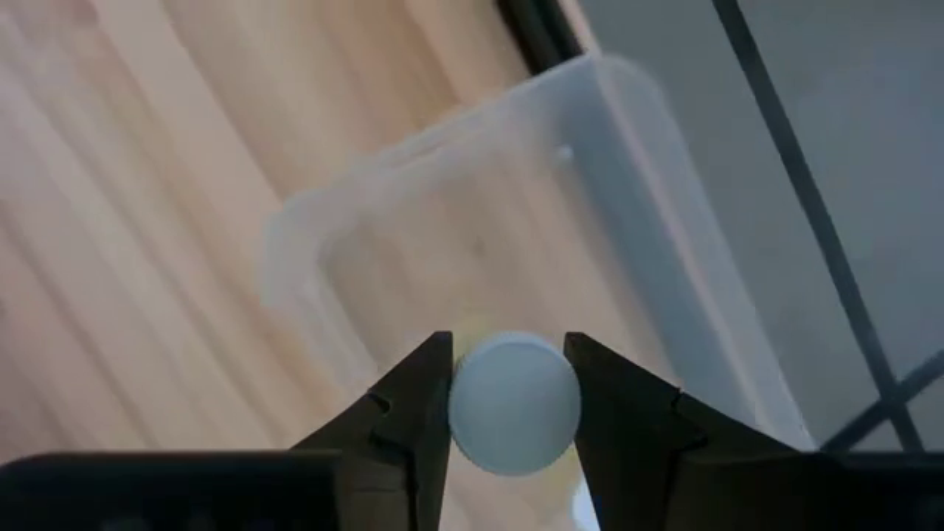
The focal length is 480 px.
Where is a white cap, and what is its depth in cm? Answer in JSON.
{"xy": [516, 388], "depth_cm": 9.0}
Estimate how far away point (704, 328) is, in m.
0.26
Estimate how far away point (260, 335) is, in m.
0.21
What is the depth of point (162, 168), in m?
0.20
